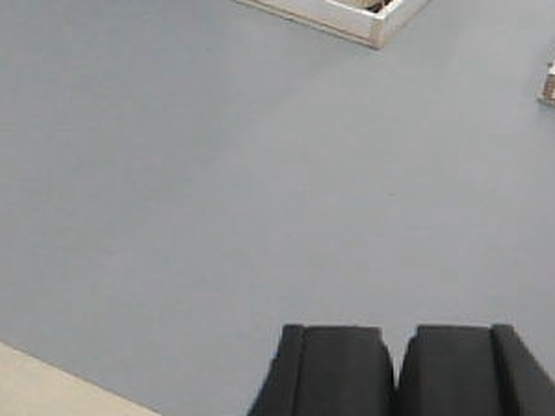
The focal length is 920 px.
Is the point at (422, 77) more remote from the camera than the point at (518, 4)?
no
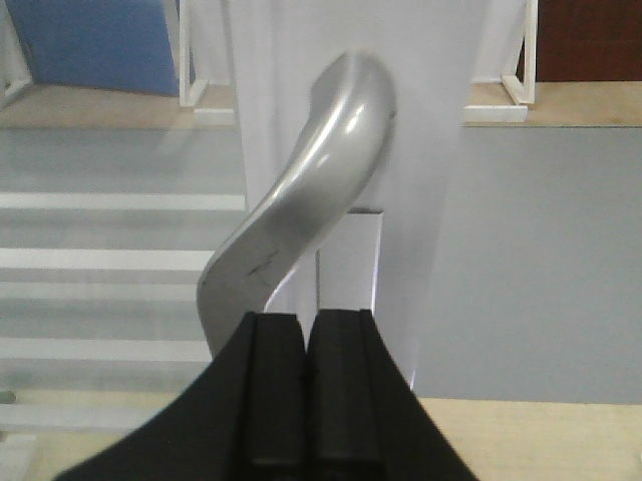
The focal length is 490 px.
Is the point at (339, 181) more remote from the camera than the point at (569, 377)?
no
